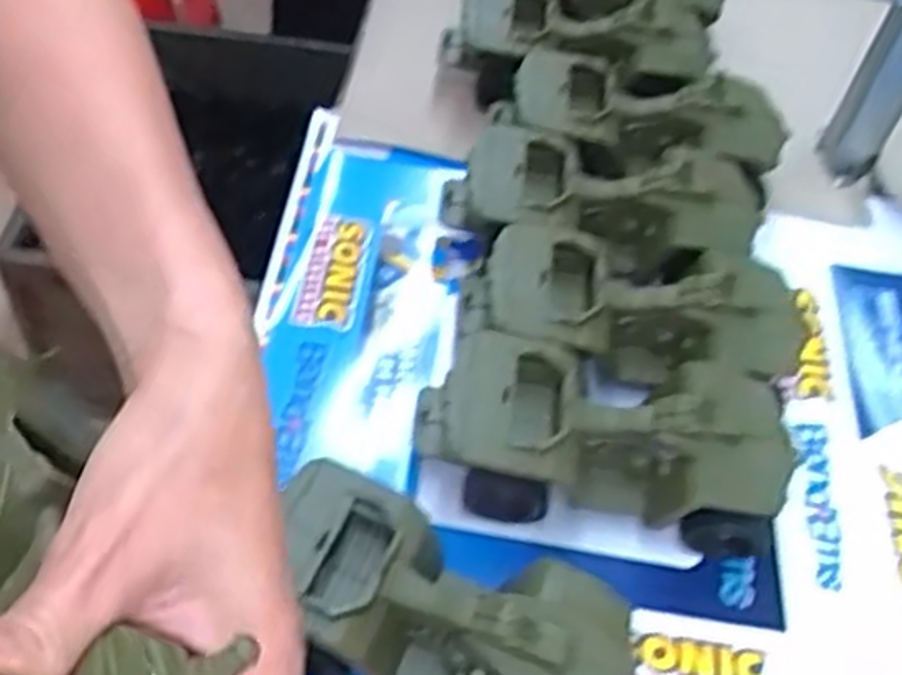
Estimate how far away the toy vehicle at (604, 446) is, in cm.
53.7
